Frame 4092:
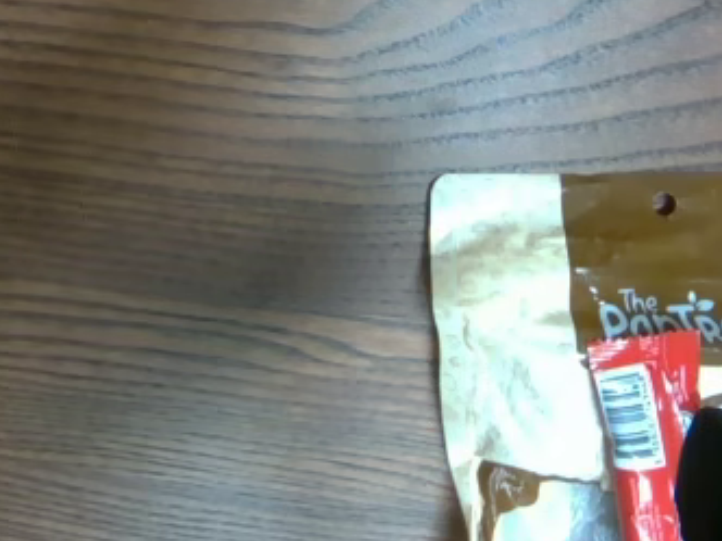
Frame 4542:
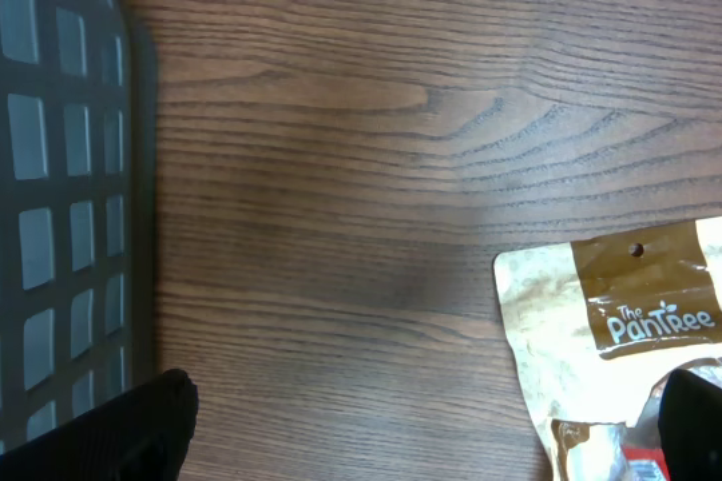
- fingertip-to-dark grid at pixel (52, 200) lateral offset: left by 127 mm
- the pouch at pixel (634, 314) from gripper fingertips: 199 mm
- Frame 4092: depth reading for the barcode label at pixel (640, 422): 221 mm
